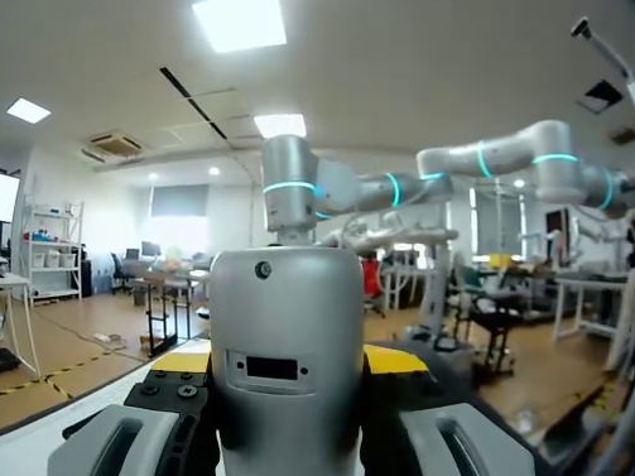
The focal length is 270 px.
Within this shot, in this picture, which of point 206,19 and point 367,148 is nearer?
point 206,19

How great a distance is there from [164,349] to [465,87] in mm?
3918

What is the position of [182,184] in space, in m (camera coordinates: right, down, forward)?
(-2.870, -1.136, 5.123)

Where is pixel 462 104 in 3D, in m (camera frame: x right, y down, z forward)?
(1.659, -1.469, 2.403)

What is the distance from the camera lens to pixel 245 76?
6.984 feet

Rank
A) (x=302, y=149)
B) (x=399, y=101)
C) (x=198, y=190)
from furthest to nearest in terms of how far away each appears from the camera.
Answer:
(x=198, y=190) → (x=399, y=101) → (x=302, y=149)

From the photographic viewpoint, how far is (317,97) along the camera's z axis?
258.5cm

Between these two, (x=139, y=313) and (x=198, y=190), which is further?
(x=198, y=190)

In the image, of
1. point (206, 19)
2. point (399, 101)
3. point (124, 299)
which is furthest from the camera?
point (124, 299)

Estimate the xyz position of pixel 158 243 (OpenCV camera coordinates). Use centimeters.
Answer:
(-338.2, 12.2, 500.0)

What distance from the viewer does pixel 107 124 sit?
8.122 feet

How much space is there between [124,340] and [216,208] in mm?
3479

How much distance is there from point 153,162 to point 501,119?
5.31m

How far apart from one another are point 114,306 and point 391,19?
508.8 centimetres

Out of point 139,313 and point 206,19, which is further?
point 139,313

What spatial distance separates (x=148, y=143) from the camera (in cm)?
329.5

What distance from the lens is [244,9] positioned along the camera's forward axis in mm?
1236

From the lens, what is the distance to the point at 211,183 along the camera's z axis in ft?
16.97

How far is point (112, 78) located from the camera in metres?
1.67

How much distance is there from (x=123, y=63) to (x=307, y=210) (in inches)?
98.01

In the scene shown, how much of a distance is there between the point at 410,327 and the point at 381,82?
2344 mm

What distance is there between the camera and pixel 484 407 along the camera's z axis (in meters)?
0.33

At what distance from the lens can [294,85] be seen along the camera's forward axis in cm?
233.6
